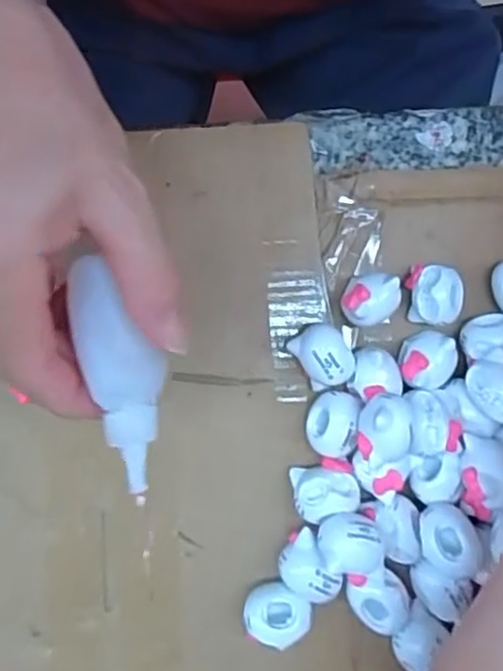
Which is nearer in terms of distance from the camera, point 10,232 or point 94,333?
point 10,232

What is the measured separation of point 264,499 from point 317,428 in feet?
0.141

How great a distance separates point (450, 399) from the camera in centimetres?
29.3

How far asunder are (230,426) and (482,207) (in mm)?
152

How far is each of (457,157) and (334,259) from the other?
0.262 feet

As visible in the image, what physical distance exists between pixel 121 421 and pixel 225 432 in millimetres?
79

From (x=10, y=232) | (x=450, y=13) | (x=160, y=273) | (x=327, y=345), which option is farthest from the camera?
(x=450, y=13)

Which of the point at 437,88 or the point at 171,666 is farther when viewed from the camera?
the point at 437,88

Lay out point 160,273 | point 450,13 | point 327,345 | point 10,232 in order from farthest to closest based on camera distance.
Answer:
point 450,13
point 327,345
point 160,273
point 10,232

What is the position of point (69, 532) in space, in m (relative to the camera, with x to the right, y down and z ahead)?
(-0.076, 0.077, 0.301)

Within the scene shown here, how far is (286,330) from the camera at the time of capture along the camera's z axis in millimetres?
301

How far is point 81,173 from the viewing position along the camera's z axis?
0.204 m

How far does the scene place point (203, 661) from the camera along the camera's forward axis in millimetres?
308

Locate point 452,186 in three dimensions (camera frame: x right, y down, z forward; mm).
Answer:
(95, -72, 308)

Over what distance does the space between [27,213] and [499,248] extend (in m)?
0.214

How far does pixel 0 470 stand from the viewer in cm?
29.6

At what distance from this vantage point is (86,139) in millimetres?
207

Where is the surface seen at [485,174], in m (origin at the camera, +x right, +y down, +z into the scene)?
(0.112, -0.079, 0.311)

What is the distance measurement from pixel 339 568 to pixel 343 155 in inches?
6.77

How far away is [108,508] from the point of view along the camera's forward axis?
0.988ft

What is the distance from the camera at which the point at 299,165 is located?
0.300 m

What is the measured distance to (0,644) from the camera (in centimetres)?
30.0
